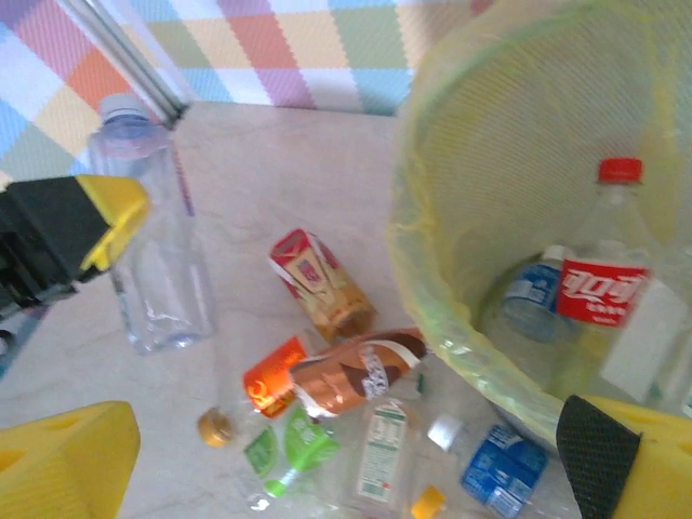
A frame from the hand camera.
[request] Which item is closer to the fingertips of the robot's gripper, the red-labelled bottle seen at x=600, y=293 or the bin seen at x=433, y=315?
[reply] the bin
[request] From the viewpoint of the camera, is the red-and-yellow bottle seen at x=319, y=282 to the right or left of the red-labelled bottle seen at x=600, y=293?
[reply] left
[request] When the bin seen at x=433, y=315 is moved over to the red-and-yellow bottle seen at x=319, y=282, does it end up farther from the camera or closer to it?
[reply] farther
